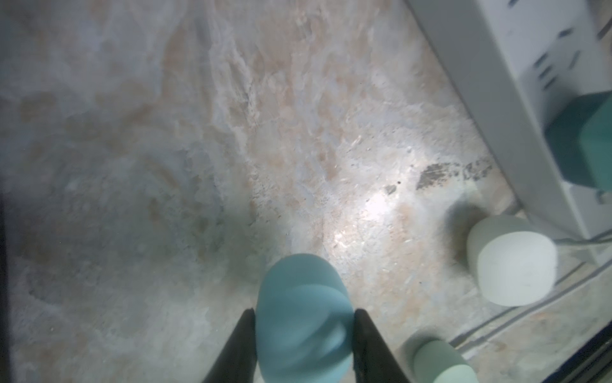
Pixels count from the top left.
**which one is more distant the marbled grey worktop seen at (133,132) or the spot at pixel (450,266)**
spot at pixel (450,266)

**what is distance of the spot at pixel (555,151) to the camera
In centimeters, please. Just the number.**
11.3

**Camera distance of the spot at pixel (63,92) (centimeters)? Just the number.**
9.9

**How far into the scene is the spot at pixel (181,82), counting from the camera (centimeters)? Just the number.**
10.5

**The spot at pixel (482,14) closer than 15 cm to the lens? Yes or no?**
Yes

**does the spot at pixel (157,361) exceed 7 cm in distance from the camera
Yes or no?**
Yes

